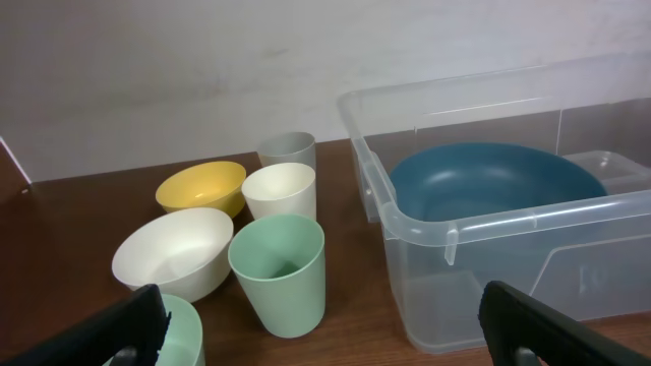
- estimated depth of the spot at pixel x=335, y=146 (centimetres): 58
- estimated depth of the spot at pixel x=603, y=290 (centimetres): 22
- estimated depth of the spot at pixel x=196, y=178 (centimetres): 48
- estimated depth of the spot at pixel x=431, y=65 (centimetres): 56
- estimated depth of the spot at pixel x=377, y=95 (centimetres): 39
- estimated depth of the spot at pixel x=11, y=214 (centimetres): 53
